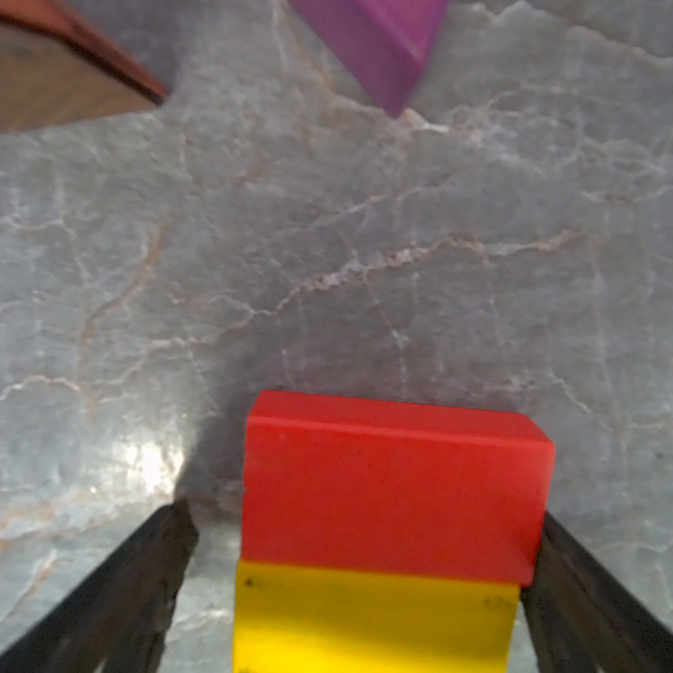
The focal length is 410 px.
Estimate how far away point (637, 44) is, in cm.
8.0
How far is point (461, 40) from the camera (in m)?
0.080
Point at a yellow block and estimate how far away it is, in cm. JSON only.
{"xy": [316, 619], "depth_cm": 7.8}
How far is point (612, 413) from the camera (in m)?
0.092
